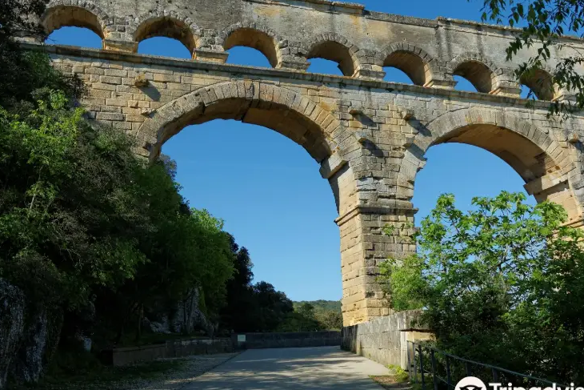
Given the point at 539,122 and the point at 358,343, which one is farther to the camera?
the point at 539,122

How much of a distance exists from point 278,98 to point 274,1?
289cm

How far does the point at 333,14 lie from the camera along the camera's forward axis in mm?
14913

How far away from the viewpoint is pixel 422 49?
15.3 meters

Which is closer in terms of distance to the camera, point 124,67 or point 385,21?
point 124,67

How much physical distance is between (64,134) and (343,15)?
355 inches

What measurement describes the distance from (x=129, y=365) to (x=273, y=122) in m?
7.00

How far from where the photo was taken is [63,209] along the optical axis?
7.79 m

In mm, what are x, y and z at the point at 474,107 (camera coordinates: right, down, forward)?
(4936, -2371, 15153)

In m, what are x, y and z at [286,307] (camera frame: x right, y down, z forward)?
(-0.43, 7.91, 39.20)

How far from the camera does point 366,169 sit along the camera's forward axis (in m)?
13.7

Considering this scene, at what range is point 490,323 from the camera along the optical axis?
7271mm

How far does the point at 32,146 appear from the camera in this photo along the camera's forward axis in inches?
302

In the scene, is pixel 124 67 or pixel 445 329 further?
pixel 124 67

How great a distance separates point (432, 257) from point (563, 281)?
5.00 metres

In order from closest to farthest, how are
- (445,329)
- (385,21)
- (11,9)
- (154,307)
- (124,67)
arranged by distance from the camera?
(445,329)
(11,9)
(124,67)
(385,21)
(154,307)

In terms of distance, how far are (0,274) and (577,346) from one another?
6036mm

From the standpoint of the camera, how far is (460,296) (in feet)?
25.1

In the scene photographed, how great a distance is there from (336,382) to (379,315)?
5089 millimetres

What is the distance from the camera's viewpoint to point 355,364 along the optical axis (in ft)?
32.5

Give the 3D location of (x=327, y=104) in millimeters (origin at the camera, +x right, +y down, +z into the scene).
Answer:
(895, -2283, 13962)

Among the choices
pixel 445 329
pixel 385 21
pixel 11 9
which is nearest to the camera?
pixel 445 329

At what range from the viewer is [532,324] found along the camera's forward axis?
5.45 meters
